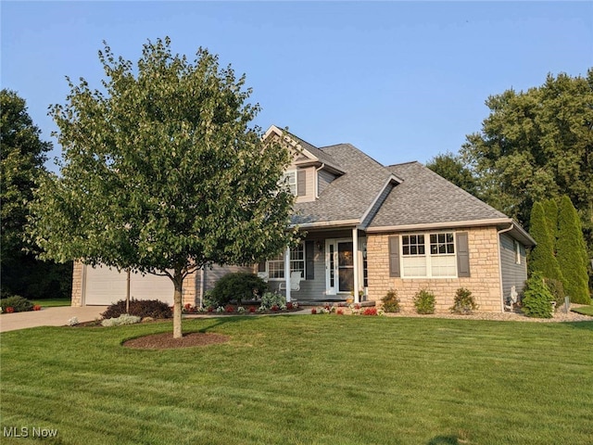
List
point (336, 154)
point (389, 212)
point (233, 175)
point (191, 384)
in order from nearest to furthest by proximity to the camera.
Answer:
point (191, 384)
point (233, 175)
point (389, 212)
point (336, 154)

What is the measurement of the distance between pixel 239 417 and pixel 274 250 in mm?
4913

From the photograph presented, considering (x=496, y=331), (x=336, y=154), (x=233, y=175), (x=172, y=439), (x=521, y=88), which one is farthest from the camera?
(x=521, y=88)

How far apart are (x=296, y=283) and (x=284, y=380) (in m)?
10.5

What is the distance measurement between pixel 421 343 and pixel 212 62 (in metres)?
6.68

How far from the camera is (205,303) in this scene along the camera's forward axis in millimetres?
14508

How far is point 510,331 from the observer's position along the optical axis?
8.81 meters

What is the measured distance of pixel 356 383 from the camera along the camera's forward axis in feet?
16.5

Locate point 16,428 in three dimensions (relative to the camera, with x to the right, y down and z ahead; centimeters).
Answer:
(-254, 187, 374)

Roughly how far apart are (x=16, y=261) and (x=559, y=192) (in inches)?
1372

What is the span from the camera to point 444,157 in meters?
32.4

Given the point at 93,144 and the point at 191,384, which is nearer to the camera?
the point at 191,384

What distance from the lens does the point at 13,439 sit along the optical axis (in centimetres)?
351

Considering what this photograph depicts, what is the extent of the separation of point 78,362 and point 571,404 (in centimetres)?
649

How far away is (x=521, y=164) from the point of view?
26859 millimetres

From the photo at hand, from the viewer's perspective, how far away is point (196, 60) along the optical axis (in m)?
8.22

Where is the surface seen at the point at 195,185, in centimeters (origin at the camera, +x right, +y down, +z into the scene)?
(-175, -64, 718)

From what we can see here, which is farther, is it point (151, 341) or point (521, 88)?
point (521, 88)

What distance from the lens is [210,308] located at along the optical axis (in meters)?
14.1

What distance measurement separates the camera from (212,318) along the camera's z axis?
37.5 ft

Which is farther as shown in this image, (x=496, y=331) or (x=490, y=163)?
(x=490, y=163)

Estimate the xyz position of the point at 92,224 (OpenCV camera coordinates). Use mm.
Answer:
(-3411, 39, 6887)

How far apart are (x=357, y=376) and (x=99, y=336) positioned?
19.4 feet
